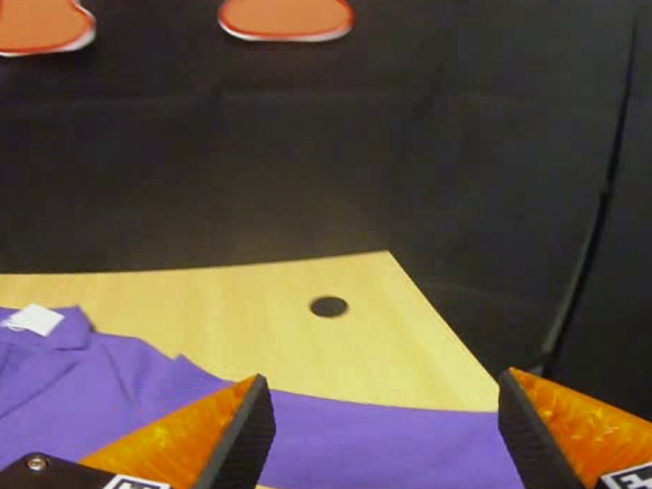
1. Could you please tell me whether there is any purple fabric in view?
Yes, there is.
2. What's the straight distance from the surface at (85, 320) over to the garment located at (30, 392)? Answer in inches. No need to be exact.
Looks like 6 inches.
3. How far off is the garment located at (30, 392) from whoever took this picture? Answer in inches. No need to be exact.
Close to 16 inches.
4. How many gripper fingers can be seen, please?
Two gripper fingers.
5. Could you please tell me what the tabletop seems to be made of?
It seems to be made of light-coloured wood or a wood-look laminate.
